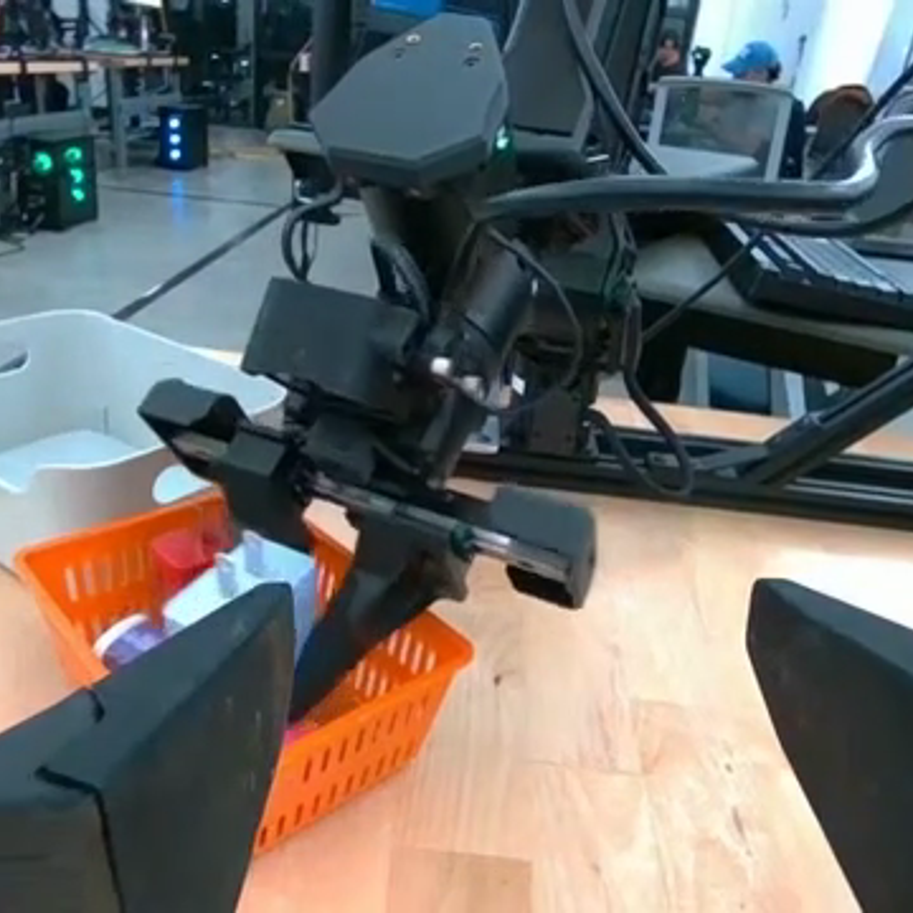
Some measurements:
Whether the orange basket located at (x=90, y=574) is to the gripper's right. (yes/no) No
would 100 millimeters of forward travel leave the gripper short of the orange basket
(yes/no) Yes
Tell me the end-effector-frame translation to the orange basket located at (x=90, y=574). Left by 155 millimeters; down by 101 millimeters; forward by 202 millimeters
